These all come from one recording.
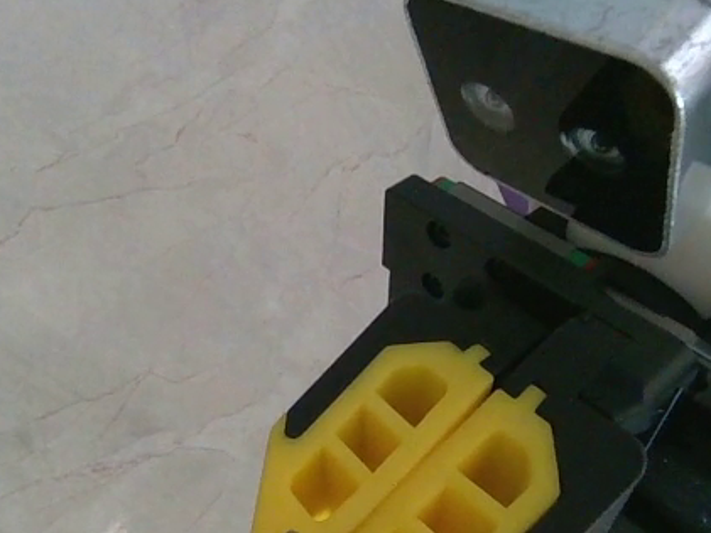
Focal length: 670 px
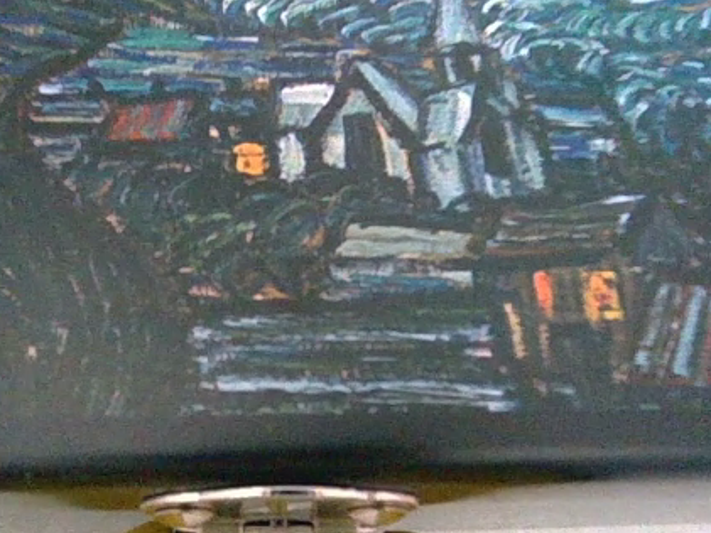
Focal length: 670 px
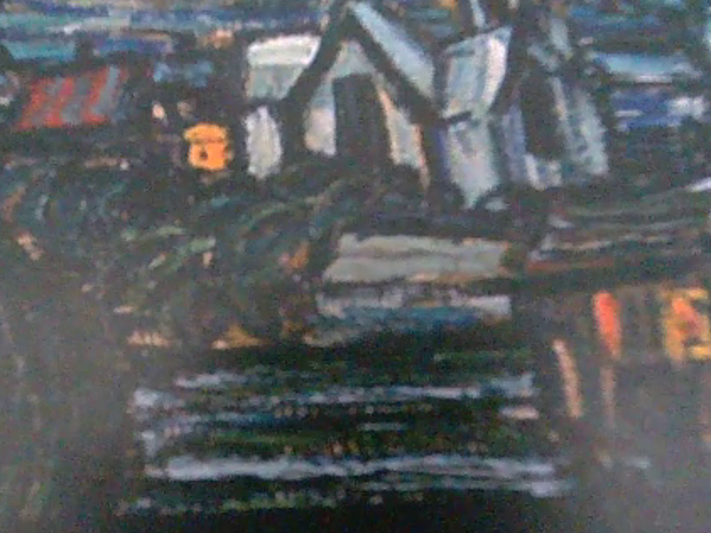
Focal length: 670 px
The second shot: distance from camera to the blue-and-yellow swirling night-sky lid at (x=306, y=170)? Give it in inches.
About 2.8 in
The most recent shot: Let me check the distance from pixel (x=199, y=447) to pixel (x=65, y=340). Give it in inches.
About 0.4 in
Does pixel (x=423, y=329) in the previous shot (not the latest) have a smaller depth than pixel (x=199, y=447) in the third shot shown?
Nope
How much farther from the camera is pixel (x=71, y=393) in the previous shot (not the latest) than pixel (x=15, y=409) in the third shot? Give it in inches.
1.1 in
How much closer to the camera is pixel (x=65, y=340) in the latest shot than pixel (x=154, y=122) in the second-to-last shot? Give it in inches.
1.4 in
